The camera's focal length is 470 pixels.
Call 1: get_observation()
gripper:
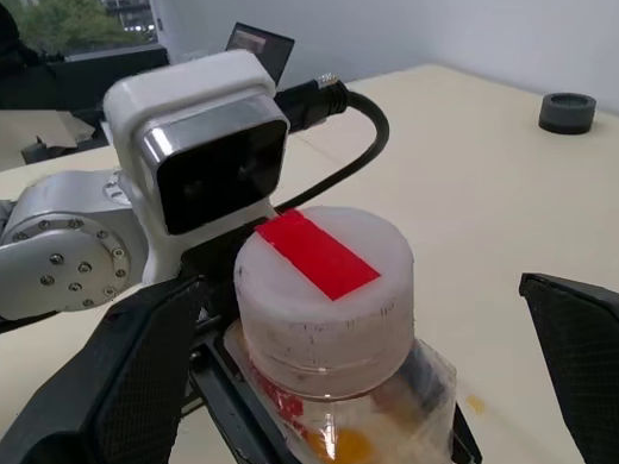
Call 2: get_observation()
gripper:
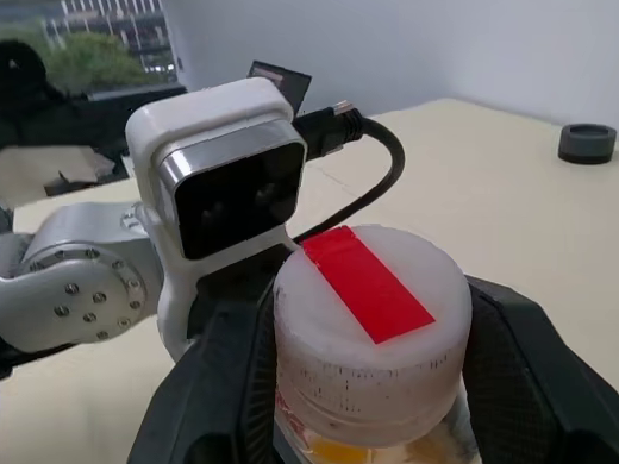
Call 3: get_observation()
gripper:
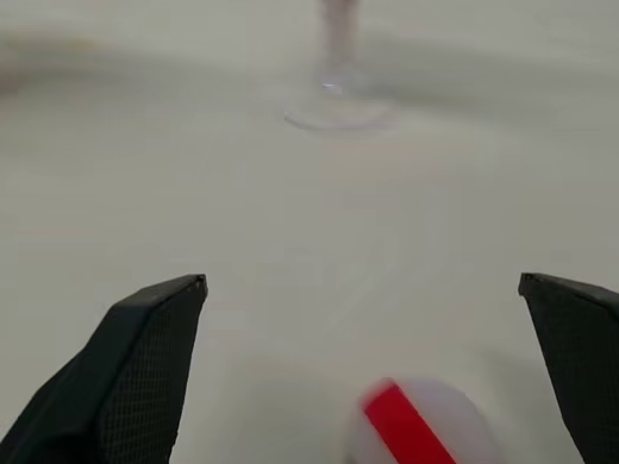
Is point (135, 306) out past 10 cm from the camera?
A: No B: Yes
A
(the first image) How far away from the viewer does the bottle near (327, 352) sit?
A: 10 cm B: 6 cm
A
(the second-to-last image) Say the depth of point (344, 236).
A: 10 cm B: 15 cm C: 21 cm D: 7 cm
A
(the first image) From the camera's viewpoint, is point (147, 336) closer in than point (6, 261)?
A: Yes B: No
A
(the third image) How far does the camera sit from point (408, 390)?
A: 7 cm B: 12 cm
B
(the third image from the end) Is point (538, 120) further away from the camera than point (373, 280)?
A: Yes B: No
A
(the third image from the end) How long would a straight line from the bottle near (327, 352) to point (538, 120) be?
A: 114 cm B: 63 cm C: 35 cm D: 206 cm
B
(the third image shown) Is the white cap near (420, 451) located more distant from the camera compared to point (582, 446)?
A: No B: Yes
B
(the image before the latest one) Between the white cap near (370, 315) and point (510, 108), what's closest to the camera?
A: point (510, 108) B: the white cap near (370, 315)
B
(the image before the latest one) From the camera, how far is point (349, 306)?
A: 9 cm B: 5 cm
A
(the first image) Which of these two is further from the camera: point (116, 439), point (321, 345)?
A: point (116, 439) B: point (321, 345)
B
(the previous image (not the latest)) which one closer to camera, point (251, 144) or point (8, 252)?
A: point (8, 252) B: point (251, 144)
B
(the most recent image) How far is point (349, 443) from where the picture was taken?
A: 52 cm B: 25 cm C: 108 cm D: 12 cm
D
